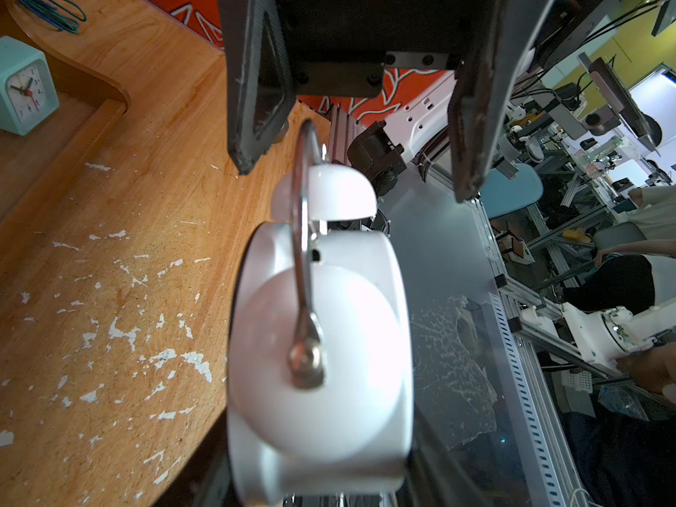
Relative to the camera, the spot at pixel [53, 434] sits at a depth of 8.1 in.
Relative to the camera, the spot at pixel [634, 443] sits at a depth of 29.0 in.
Relative to the camera, the spot at pixel [217, 412] sits at a depth of 10.8 in.
Relative to the camera, the spot at pixel [173, 248] sits at a depth of 12.6 in.
Relative to the camera, the spot at pixel [503, 383] sits at a depth of 21.9 in.
Relative to the camera, the spot at pixel [42, 245] sits at a depth of 9.8 in.
